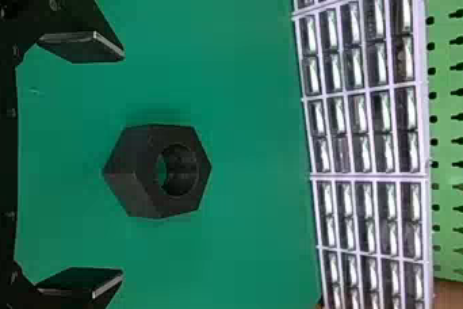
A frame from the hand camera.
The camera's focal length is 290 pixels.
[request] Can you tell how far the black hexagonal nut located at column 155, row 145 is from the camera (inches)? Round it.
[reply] 10 inches
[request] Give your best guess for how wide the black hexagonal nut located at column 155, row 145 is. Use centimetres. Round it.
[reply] 10 centimetres
